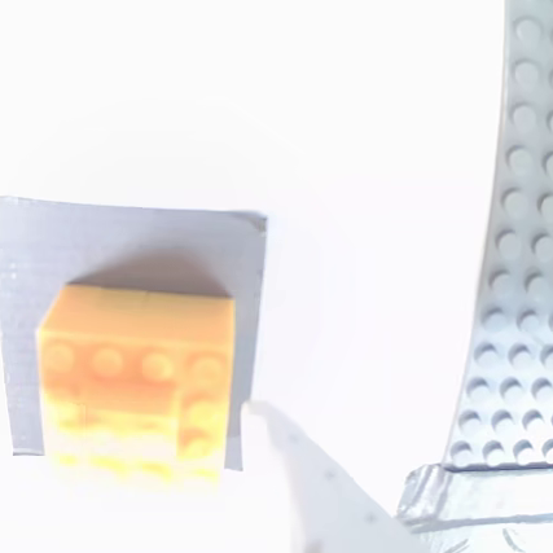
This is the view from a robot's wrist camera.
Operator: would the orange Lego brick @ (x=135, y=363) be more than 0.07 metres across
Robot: No
